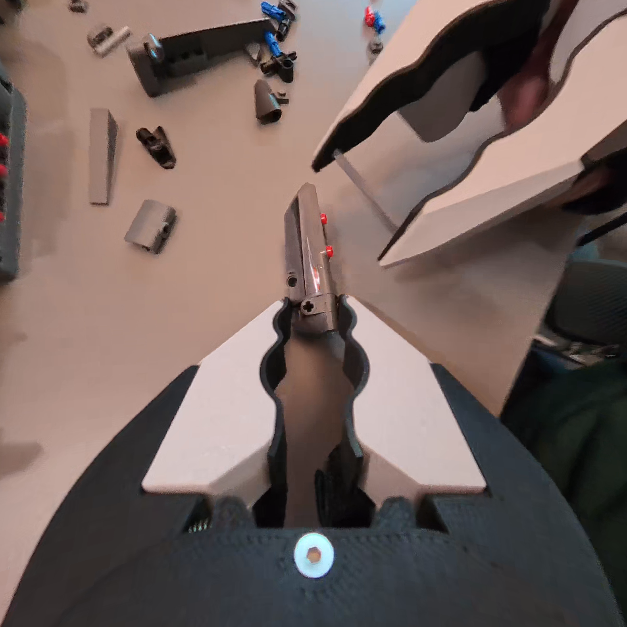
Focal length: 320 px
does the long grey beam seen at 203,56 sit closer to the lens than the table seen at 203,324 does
No.
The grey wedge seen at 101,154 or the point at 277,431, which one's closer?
The point at 277,431.
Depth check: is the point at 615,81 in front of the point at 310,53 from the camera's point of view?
Yes.
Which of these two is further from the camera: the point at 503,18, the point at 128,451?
The point at 503,18.
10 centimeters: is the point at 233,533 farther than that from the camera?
No.
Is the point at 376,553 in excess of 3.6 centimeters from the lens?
Yes.
